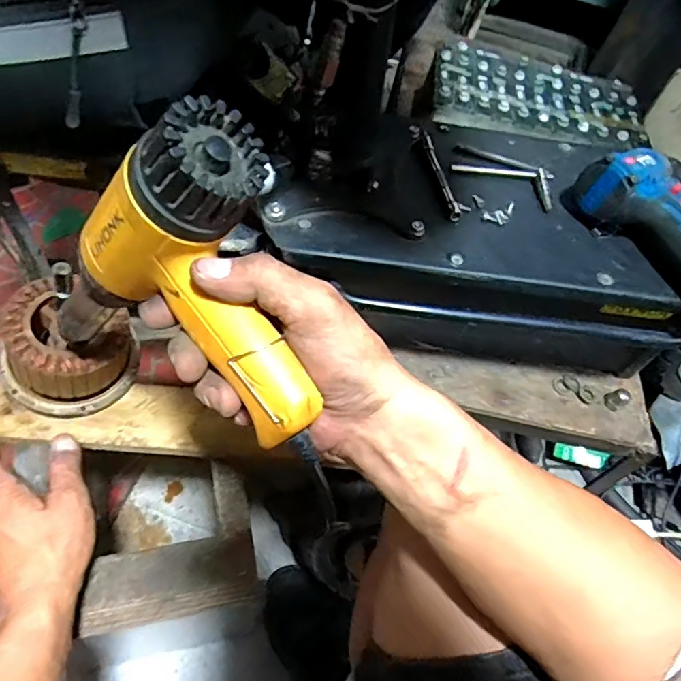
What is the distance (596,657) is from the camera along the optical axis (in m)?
0.29

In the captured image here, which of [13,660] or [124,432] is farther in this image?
[124,432]

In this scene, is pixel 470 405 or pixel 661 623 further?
pixel 470 405

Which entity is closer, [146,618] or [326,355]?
[326,355]

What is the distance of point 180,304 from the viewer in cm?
27.4

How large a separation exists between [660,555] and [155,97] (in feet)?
1.41

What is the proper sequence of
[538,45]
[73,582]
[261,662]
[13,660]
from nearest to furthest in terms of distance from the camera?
1. [13,660]
2. [73,582]
3. [261,662]
4. [538,45]

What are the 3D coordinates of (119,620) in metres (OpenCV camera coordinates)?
(-0.185, 0.234, 0.440)

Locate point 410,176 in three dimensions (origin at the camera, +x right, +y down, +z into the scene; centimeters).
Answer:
(6.8, -15.8, 50.4)

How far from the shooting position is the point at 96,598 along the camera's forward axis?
0.44 m

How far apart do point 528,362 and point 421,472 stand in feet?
1.15

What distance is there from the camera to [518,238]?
48.5 cm

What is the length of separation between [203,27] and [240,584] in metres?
0.44

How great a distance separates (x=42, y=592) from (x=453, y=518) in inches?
11.67

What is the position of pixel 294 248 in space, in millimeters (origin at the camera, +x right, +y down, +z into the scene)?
(-39, -78, 448)

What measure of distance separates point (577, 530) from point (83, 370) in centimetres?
40.1

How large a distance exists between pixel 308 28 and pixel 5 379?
1.451 feet

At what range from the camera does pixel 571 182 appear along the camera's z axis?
0.51 metres

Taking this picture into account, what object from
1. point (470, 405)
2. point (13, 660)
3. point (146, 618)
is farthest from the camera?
point (470, 405)

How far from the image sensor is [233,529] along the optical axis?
49.6 centimetres

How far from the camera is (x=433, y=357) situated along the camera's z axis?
1.939 feet

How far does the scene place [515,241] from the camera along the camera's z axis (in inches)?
18.99

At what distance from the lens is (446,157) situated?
1.760ft
